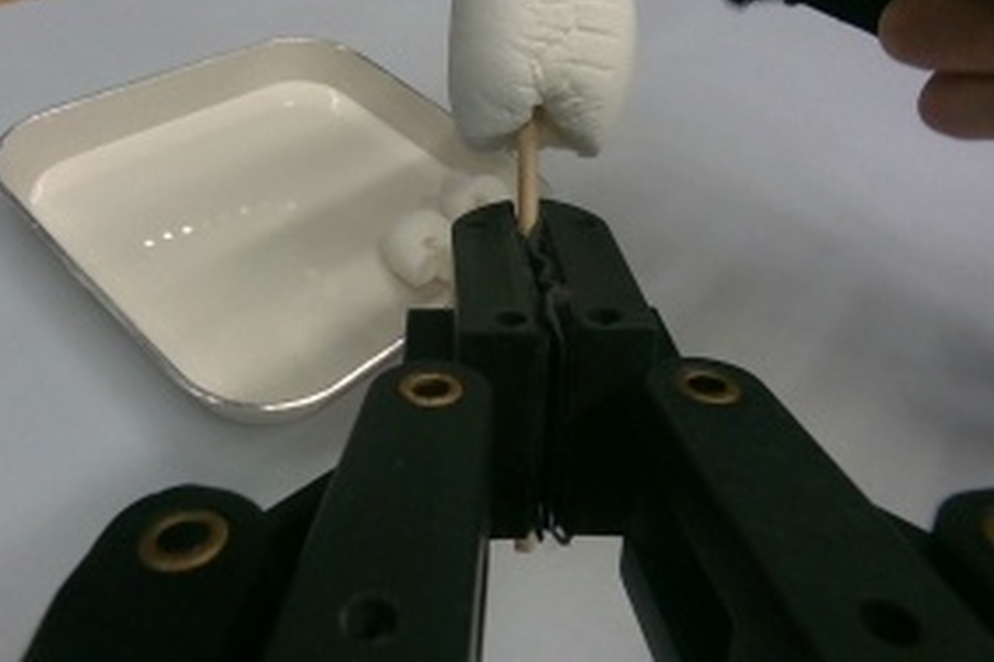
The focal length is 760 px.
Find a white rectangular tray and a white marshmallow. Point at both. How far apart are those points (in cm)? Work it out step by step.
White rectangular tray: pixel (211, 183), depth ≈ 27.5 cm
White marshmallow: pixel (418, 239), depth ≈ 25.1 cm
Difference in the image plane ≈ 7.9 cm
Depth difference = 27.5 - 25.1 = 2.4 cm
Total distance = √(difference in the image plane² + depth difference²) = √(7.9² + 2.4²) = 8.3 cm
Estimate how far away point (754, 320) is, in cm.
27.6
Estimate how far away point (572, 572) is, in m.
0.196
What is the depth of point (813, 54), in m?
0.452
